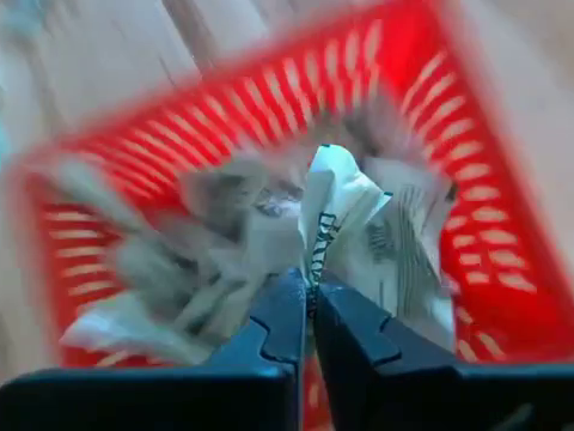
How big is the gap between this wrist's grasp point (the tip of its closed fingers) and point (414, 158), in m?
0.090

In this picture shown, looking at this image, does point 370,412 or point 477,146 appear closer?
point 370,412

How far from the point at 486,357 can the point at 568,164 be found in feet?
0.274

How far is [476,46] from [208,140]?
0.428ft

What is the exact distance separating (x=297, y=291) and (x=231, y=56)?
0.164 metres

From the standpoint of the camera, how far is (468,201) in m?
0.164

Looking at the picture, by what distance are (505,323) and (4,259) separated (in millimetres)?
262

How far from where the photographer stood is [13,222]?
0.748ft

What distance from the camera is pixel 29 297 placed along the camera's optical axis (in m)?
0.212

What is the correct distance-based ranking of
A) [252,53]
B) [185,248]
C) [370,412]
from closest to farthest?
[370,412] → [185,248] → [252,53]

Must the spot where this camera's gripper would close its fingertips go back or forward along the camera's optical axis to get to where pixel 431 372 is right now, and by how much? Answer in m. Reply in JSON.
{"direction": "back", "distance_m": 0.067}

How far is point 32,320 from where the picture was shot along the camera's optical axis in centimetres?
20.8

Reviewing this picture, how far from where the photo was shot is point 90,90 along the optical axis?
9.21 inches

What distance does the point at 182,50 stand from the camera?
222 millimetres

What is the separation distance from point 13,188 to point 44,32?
0.110 metres

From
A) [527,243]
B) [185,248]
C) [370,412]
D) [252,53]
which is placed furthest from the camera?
[252,53]

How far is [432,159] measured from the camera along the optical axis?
0.171 meters

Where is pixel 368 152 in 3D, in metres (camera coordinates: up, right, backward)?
(0.028, 0.036, -0.174)

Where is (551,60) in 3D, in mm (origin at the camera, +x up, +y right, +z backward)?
(66, 113, -169)

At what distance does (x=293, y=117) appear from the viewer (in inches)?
7.23

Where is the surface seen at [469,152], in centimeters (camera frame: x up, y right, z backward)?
(2.7, 7.8, -16.9)

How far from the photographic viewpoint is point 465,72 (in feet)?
0.581

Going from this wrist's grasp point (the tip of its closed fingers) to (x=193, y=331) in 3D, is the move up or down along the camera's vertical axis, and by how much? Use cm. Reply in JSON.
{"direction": "down", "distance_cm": 3.1}

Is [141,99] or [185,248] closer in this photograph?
[185,248]

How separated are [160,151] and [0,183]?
132 mm

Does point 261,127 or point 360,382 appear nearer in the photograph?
point 360,382

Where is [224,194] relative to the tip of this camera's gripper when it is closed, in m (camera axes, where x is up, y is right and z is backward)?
(0.028, -0.036, -0.068)
